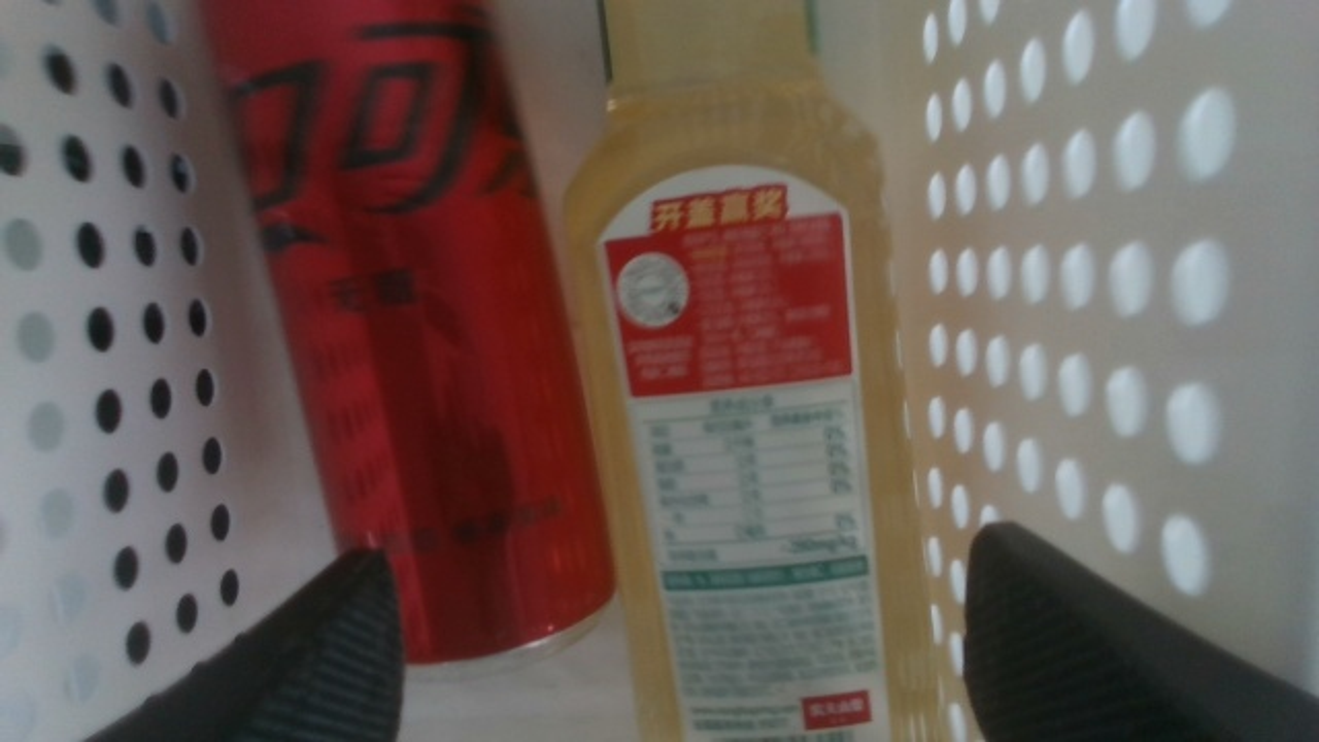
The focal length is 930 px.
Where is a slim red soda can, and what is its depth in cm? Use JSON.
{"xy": [409, 256], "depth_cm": 17.4}
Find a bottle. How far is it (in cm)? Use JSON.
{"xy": [730, 227], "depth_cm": 16.0}
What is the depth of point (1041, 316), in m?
0.15
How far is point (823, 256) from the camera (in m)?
0.16
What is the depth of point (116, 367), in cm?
18.2
